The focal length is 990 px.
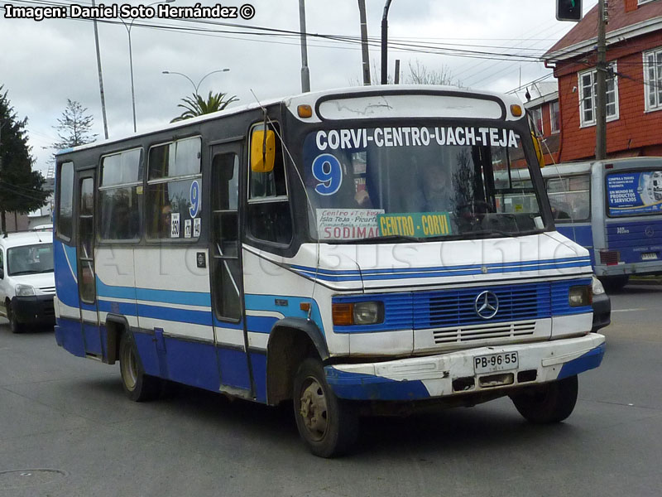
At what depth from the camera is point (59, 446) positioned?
812 cm

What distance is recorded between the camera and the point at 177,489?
6398 mm

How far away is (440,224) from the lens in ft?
23.7

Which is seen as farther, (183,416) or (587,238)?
(587,238)

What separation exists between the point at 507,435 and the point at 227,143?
10.6ft

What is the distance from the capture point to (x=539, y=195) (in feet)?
25.9

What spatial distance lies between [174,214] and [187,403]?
7.28 ft

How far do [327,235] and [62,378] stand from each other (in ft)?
22.8

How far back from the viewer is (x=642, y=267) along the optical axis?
21391mm

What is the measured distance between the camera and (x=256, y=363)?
769 cm

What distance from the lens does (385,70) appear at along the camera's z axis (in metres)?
24.2

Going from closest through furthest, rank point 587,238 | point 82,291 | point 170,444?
point 170,444
point 82,291
point 587,238

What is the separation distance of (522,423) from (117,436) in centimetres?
343

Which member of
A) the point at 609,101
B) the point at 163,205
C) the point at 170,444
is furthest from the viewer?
the point at 609,101

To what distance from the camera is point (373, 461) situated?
22.6 ft

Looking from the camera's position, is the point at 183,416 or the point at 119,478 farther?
the point at 183,416

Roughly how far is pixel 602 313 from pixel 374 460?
4.55 meters

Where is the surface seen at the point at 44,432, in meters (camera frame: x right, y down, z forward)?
(-2.56, 1.64, 8.84)

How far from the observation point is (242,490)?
247 inches

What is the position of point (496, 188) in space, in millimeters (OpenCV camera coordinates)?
(1275, -461, 7613)

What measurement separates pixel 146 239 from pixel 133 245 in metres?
0.34

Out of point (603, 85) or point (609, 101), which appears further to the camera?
point (609, 101)

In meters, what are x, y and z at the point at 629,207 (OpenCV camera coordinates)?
(6.53, -0.90, 21.67)
